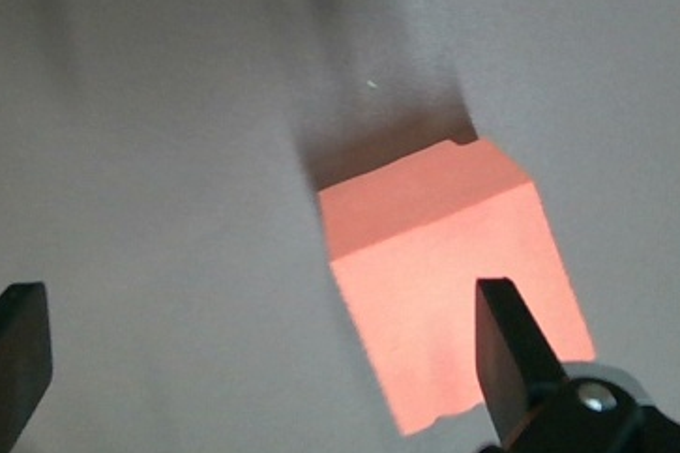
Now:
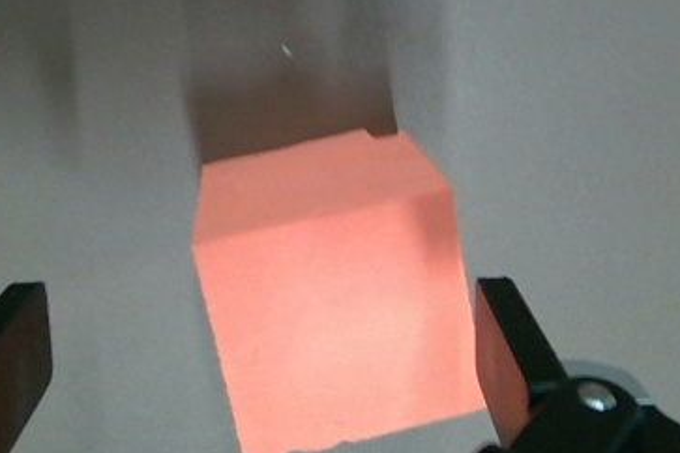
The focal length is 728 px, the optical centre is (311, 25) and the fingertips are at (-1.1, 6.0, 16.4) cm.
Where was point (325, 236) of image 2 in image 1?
[435, 239]
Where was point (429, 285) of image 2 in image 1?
[530, 270]
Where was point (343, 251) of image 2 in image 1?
[454, 249]
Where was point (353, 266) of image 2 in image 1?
[464, 261]
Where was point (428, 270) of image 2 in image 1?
[527, 258]
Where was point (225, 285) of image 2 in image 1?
[361, 290]
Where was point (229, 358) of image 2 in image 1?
[374, 348]
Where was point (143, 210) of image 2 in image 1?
[275, 236]
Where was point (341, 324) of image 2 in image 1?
[462, 309]
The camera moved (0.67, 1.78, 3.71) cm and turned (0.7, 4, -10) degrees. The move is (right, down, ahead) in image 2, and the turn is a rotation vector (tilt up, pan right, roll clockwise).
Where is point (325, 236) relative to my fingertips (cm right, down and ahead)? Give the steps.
In image 1: (435, 239)
Lens distortion: small
Without the rotation = (435, 239) rotated by (-0.7, -4, 10) degrees = (344, 261)
Disparity in y = 261 - 236 = 25 px
Pixels from centre = 261 - 25 = 236 px
Depth = (focal length · move down - pixels from centre · move ahead) / disparity = (728 · 1.78 - 236 · 3.71) / 25 = (1295.84 - 875.56) / 25 = 420.28 / 25 = 16.8 cm
Right of the camera = (x - centre x) · depth / focal length = (325 - 311) · 16.8 / 728 = 0.3 cm
Down from the camera = (y - centre y) · depth / focal length = (236 - 25) · 16.8 / 728 = 4.9 cm
Offset = (right, down, depth) - fingertips = (0.3, 4.9, 16.8) - (-1.1, 6.0, 16.4) = (1.4, -1.1, 0.4) cm
Between the fingers? maybe
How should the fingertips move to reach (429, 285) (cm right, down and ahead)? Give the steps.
In image 1: (530, 270)
Lens distortion: small, but the parallax is too slight for a reliable depth
Depth by eye ≈ 17.7 cm
Right of the camera = (x - centre x) · depth / focal length = (429 - 311) · 17.7 / 728 = 2.9 cm
Down from the camera = (y - centre y) · depth / focal length = (285 - 25) · 17.7 / 728 = 6.3 cm
Offset = (right, down, depth) - fingertips = (2.9, 6.3, 17.7) - (-1.1, 6.0, 16.4) = (4.0, 0.3, 1.3) cm
Between the fingers? maybe
